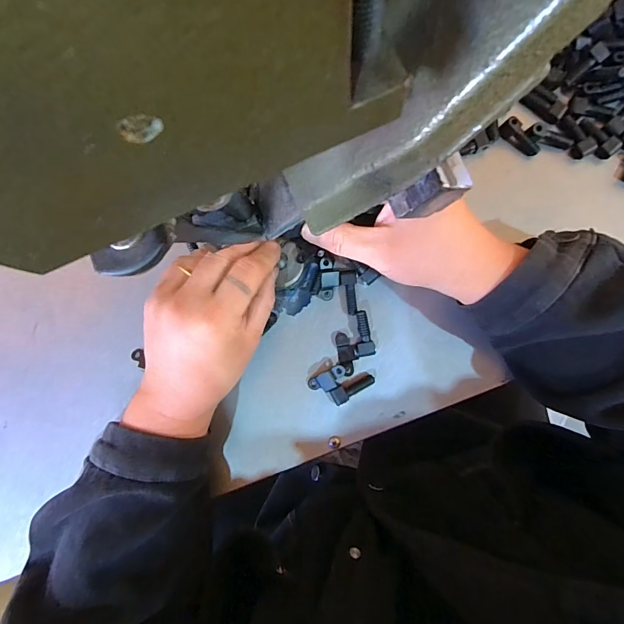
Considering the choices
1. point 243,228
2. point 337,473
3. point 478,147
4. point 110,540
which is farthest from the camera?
point 337,473

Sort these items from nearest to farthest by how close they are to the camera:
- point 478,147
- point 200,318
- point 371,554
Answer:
point 200,318 → point 371,554 → point 478,147

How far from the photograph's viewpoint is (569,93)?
31.6 centimetres

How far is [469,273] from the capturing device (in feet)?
0.751

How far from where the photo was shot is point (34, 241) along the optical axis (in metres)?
0.079

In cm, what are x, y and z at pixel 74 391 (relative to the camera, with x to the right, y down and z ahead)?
(-20.4, 6.8, 33.5)

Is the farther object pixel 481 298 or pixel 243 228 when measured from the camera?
pixel 481 298

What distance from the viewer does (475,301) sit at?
0.239 meters

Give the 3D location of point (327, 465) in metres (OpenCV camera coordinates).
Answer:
(0.020, 0.190, 0.481)

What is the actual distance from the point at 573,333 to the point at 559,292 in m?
0.025

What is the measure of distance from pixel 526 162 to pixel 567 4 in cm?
28.7

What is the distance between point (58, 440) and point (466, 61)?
0.386 metres

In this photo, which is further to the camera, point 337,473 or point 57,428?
point 337,473

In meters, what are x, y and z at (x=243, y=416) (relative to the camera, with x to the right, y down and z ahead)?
(-0.056, 0.086, 0.320)

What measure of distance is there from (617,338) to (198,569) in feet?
1.030

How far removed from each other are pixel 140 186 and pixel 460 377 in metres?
0.275

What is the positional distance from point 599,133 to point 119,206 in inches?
14.26

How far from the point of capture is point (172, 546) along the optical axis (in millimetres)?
267

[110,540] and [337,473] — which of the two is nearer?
[110,540]

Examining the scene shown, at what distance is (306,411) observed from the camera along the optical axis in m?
0.316

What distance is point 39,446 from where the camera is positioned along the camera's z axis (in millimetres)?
332

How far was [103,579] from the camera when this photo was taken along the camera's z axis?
0.244 m

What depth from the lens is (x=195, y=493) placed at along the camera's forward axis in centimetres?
28.2
